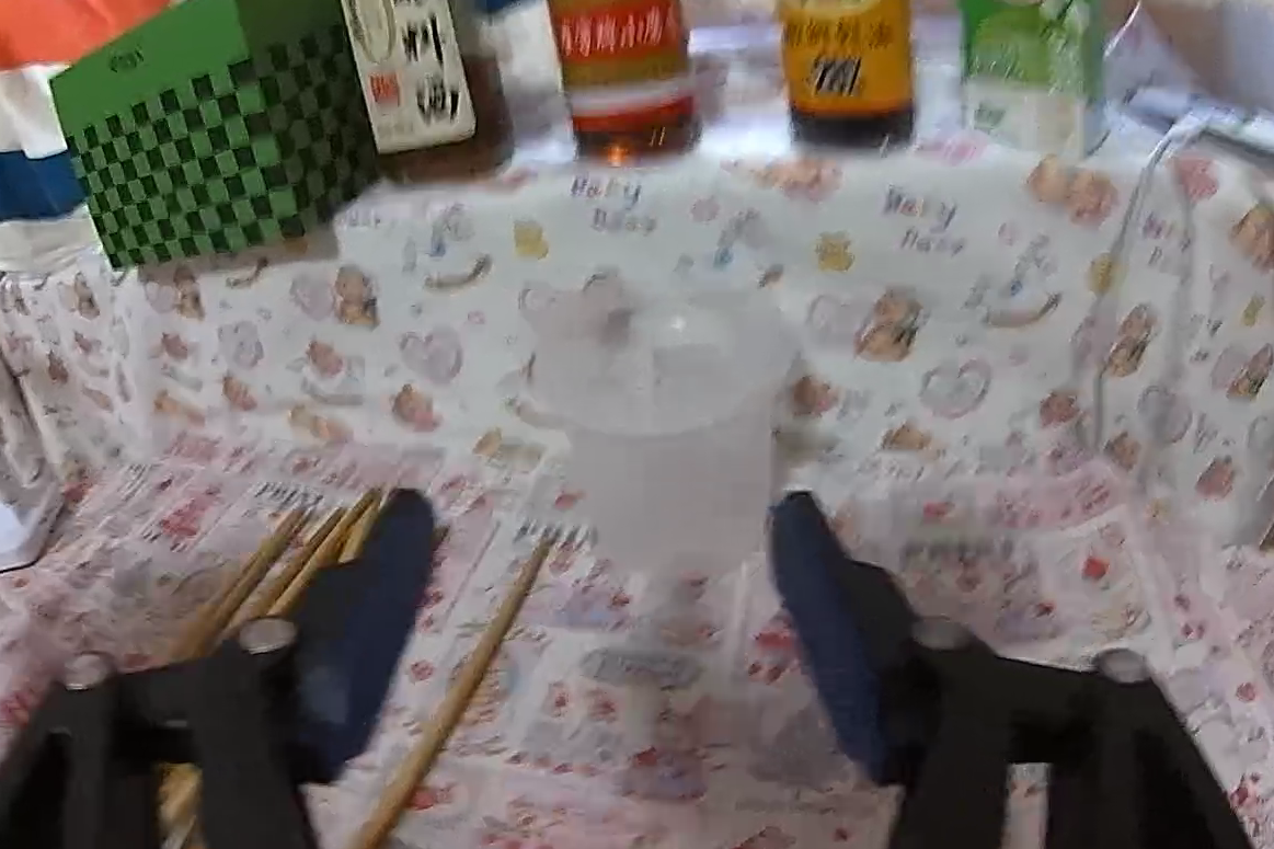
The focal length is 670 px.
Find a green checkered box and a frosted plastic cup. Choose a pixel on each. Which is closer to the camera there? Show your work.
Green checkered box: at (221, 124), depth ≈ 27.4 cm
Frosted plastic cup: at (665, 391), depth ≈ 21.8 cm
Comparison: 21.8 < 27.4
Closer to the camera: frosted plastic cup
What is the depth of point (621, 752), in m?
0.197
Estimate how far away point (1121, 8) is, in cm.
26.5
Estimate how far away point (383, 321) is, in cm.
34.1
